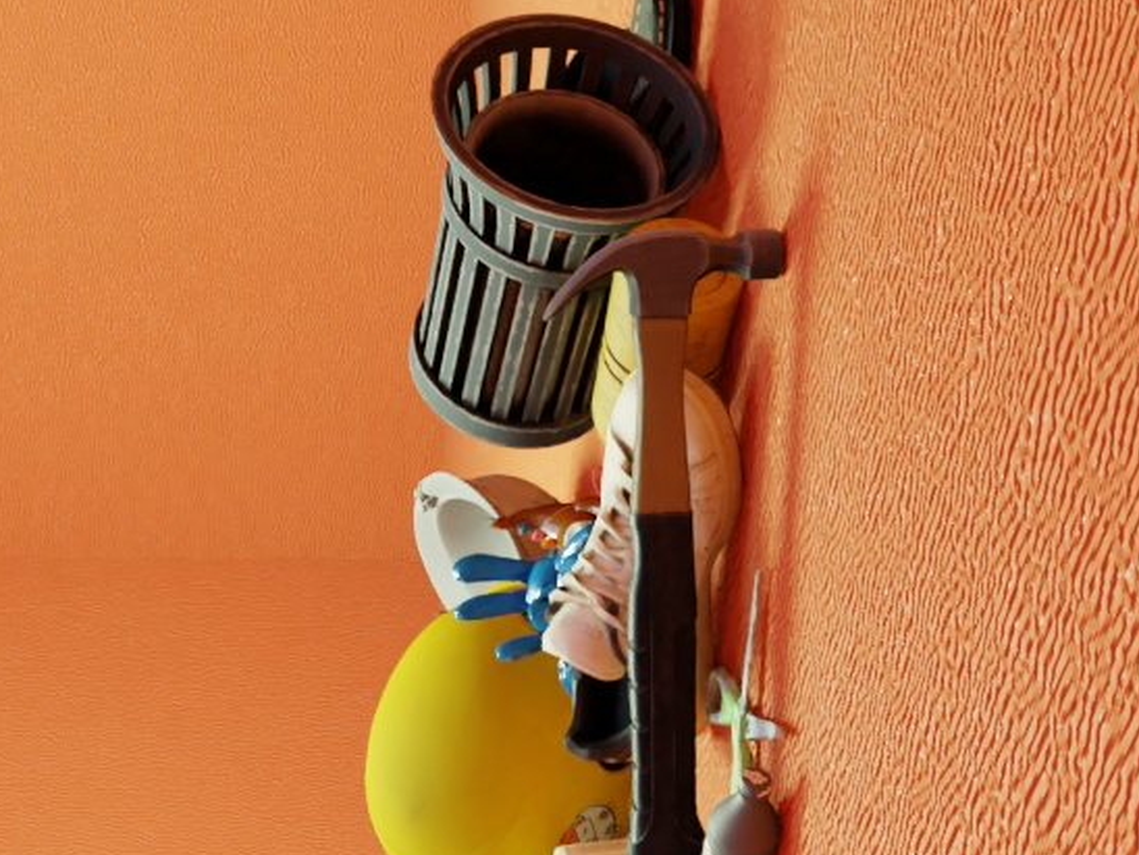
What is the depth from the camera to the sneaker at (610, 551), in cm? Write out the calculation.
Edge pixels: (689, 371), (612, 681)
Actual size parallel to the image plane ≈ 17.5 cm
Size in the image = √((689 - 612)² + (681 - 371)²) = 319 px
Focal length ≈ 1910 px
Distance from the camera = focal length × actual size / size in the image = 1910 × 17.5 / 319 = 104.8 cm
